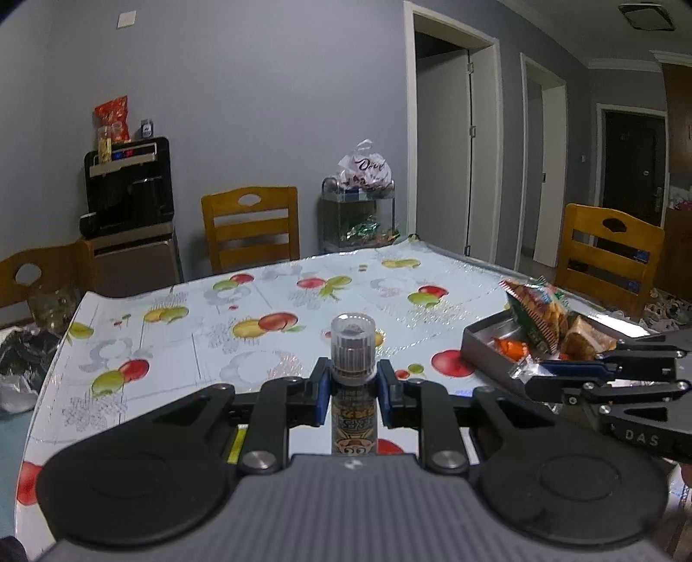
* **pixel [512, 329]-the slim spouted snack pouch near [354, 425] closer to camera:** The slim spouted snack pouch near [354, 425]
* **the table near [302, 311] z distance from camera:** 51.1 centimetres
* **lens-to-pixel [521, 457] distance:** 5.3 centimetres
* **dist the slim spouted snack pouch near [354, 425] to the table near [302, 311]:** 39.5 centimetres
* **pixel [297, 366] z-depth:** 37.7 centimetres
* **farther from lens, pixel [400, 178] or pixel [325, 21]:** Pixel [400, 178]
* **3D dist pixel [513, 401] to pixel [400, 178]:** 187.0 centimetres
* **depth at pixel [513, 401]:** 8.2 centimetres
